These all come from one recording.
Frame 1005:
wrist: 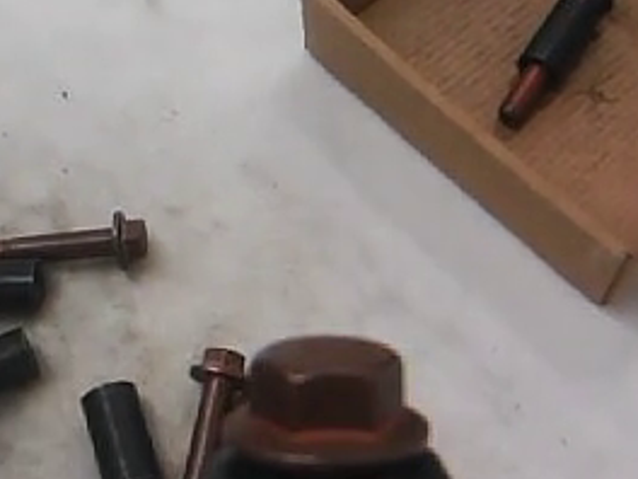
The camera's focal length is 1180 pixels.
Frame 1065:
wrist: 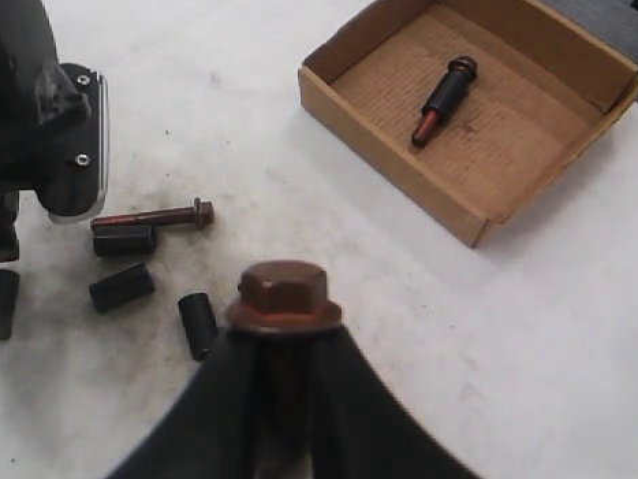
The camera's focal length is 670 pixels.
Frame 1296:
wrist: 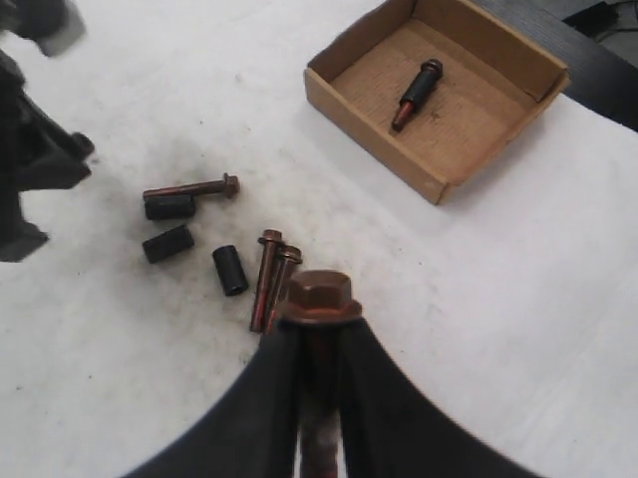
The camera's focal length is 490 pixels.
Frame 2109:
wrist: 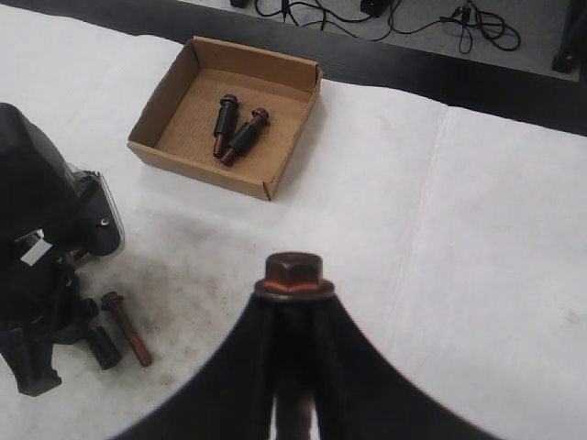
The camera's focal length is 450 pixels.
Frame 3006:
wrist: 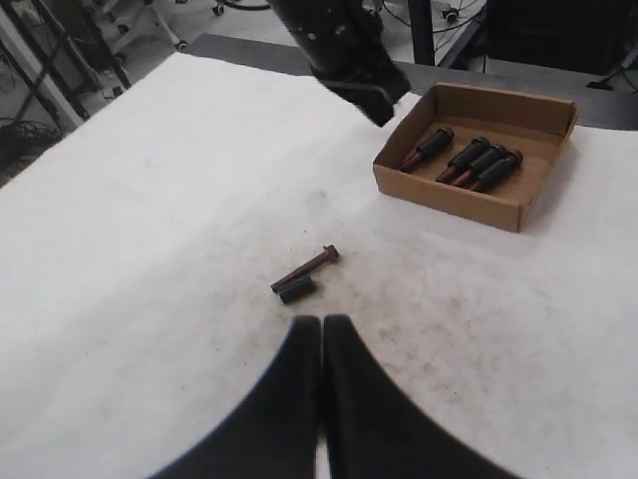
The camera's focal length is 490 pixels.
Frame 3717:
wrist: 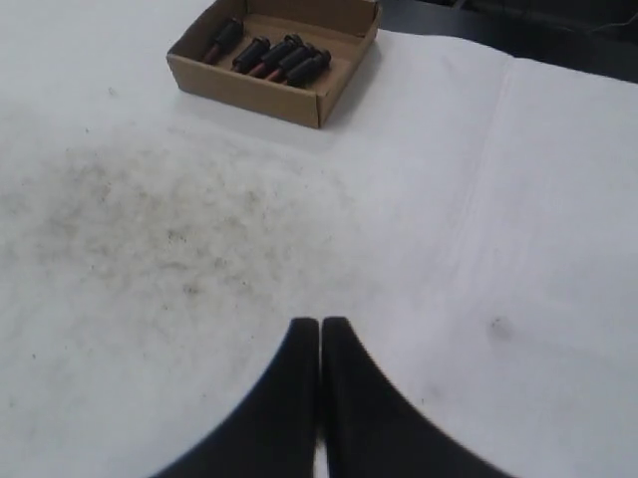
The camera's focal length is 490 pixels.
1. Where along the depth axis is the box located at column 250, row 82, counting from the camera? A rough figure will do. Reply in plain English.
The box located at column 250, row 82 sits about 43 cm away.
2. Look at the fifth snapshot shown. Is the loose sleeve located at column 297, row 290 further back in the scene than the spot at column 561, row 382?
Yes.
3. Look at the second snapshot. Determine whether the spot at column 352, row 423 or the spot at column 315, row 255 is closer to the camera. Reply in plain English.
I'd say the spot at column 352, row 423.
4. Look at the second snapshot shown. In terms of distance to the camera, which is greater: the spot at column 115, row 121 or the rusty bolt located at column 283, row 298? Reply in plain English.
The spot at column 115, row 121 is the more distant one.
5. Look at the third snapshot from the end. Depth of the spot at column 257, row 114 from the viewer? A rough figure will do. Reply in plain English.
The spot at column 257, row 114 sits about 49 cm away.
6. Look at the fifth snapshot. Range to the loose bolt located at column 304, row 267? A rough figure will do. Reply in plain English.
Its depth is about 48 cm.
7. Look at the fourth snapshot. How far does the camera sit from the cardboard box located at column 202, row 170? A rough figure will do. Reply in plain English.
About 44 cm.
